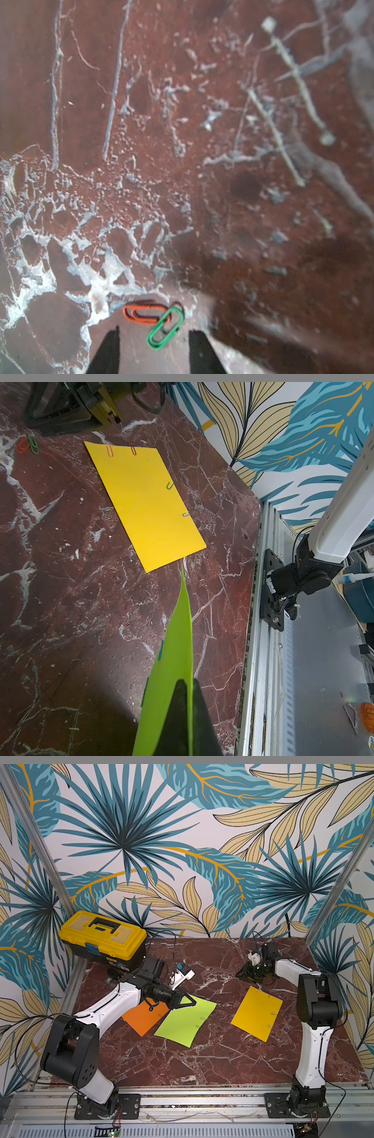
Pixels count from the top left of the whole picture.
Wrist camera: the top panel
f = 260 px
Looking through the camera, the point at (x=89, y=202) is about 12.7 cm away.
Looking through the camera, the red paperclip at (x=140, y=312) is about 11.9 cm away.
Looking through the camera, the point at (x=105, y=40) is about 10.9 cm away.
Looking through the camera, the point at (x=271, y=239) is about 8.6 cm away.
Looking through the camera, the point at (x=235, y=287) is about 9.4 cm away.
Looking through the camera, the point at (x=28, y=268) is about 17.0 cm away.
